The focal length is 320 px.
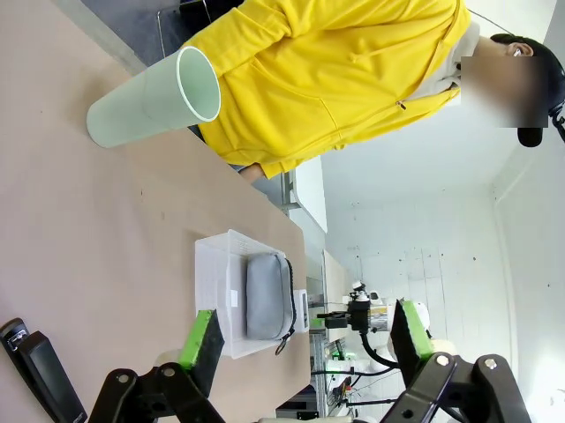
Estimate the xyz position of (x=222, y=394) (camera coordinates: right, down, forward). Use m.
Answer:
(-0.116, 0.340, 0.540)

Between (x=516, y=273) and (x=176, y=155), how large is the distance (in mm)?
3248

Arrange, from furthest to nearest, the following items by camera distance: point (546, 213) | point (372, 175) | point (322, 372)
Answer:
1. point (372, 175)
2. point (546, 213)
3. point (322, 372)

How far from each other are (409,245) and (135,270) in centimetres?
315.6

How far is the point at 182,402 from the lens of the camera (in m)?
0.08

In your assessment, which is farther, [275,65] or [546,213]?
[546,213]

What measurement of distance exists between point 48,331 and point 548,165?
2.96 m

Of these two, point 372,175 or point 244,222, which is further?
point 372,175

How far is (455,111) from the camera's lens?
204.5 cm

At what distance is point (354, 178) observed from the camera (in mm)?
2996

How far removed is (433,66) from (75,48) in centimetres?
65.2

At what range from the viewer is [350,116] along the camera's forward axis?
2.251 ft

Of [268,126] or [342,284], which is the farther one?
[342,284]

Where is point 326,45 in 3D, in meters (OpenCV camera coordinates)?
(0.087, -0.350, 0.585)

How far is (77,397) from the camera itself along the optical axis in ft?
0.73

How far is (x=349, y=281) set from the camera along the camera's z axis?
2686mm

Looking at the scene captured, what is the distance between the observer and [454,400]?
0.276 ft

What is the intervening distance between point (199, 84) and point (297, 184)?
3.766 feet

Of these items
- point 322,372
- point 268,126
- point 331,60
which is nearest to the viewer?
point 331,60

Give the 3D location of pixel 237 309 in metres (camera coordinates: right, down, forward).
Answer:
(-0.096, 0.195, 0.647)

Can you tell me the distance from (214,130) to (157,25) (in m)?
1.56

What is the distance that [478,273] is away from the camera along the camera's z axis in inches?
111.07

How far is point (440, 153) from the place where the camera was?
8.271 feet
